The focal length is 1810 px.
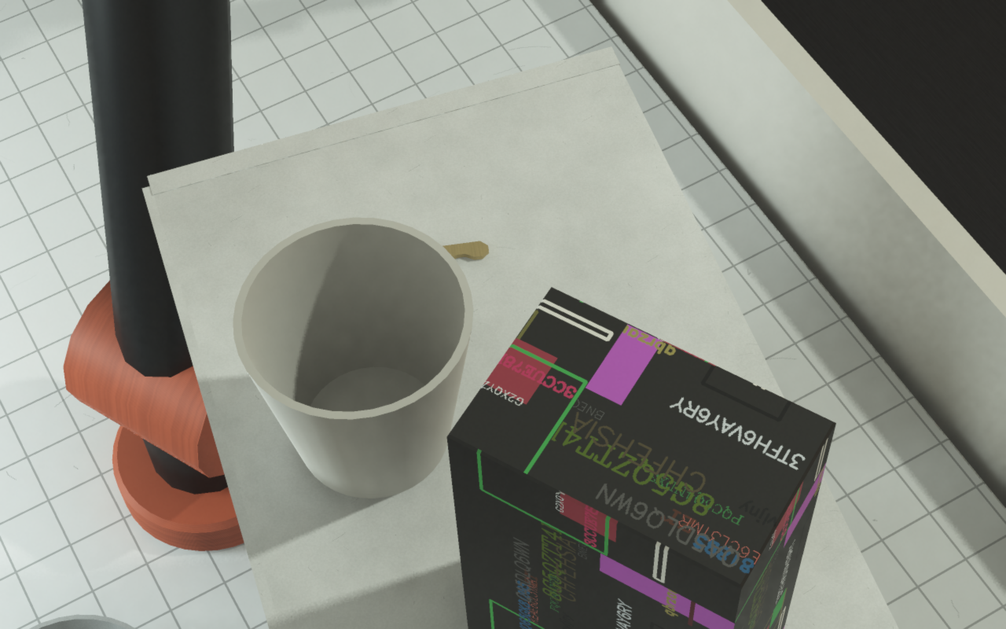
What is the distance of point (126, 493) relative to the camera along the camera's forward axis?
119.6 centimetres

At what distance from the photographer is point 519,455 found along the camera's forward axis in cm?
50.8

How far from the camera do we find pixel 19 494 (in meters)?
1.235

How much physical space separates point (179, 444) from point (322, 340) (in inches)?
16.65

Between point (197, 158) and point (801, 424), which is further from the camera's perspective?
point (197, 158)

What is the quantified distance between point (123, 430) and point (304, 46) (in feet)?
1.260

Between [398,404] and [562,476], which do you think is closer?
[562,476]

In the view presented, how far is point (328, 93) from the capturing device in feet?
4.664

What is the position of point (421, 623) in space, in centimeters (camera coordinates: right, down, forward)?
(-3.0, 11.2, 65.7)

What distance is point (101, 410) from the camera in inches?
43.98

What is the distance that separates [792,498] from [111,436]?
838 millimetres

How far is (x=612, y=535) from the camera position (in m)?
0.503

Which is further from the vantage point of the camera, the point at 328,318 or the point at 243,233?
the point at 243,233

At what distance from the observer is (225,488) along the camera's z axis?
1194 millimetres

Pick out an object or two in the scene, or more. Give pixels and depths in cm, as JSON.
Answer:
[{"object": "cup", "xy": [358, 349], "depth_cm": 70.4}]

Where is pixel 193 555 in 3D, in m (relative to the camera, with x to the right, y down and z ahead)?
(-0.206, 0.161, 1.206)

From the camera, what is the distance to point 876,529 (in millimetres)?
1203

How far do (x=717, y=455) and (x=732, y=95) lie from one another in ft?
2.821
